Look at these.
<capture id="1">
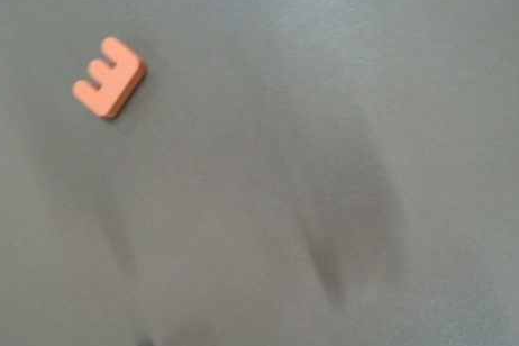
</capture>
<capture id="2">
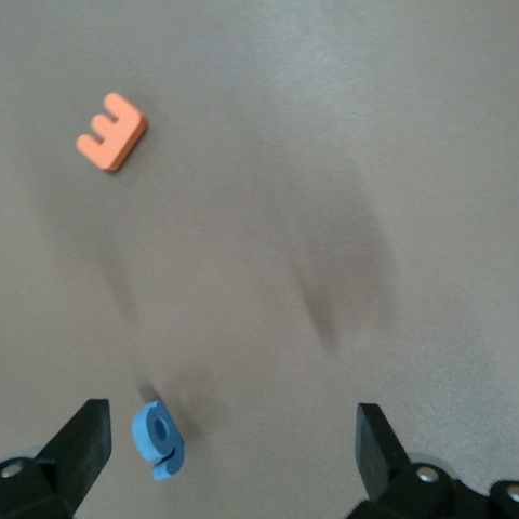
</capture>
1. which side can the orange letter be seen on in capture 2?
left
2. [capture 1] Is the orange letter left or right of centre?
left
